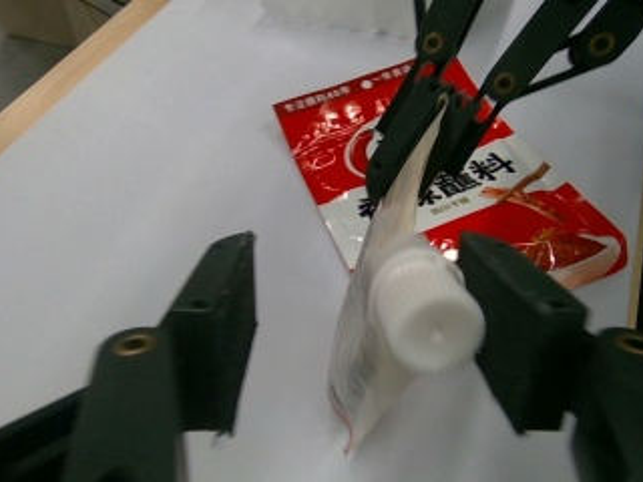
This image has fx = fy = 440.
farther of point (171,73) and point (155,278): Point (171,73).
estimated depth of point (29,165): 371 mm.
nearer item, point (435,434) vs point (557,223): Point (435,434).
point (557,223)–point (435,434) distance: 143 mm.
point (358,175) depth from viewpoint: 316 mm.
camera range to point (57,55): 1604 mm.
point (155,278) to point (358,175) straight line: 158 mm.
